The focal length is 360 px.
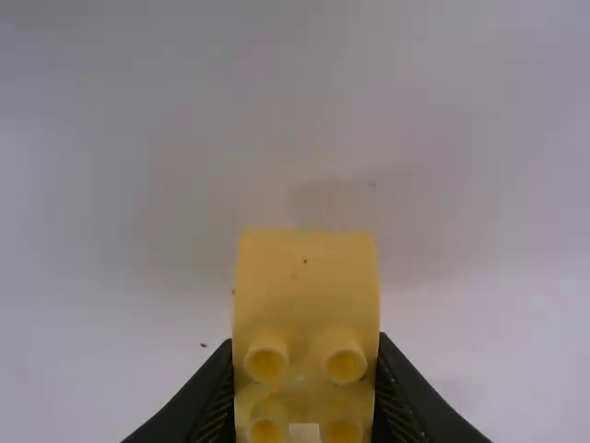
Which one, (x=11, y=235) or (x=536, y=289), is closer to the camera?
(x=11, y=235)

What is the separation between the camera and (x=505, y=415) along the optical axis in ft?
0.609

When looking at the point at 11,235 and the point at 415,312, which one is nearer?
the point at 11,235

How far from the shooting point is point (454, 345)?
15.0cm

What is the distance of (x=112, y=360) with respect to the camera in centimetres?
12.8

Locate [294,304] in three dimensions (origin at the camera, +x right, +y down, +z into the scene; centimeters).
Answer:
(-0.2, 1.7, 7.9)

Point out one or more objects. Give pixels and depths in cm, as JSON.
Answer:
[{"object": "yellow block", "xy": [306, 299], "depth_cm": 8.0}]

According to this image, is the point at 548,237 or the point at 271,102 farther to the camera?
the point at 548,237

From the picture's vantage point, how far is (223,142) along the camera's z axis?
94mm

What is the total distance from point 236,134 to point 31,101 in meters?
0.047

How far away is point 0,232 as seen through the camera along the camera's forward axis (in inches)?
3.85

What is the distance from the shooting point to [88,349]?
12.4 centimetres

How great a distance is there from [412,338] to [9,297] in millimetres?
140

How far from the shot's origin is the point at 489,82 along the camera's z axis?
0.313ft

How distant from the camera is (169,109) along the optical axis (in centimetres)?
8.8

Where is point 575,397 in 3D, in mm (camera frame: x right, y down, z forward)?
(142, 90, 186)

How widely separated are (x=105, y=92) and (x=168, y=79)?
0.015 m

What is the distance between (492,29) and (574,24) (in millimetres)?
22
